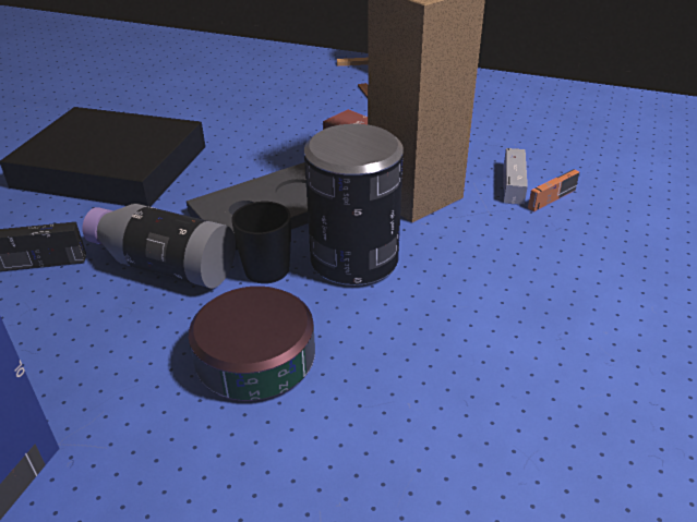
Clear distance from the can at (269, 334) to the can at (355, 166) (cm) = 5.3
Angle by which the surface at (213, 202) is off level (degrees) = 0
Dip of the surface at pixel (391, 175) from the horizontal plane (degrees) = 90
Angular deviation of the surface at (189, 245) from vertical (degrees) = 49
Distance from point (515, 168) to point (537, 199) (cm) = 4.6
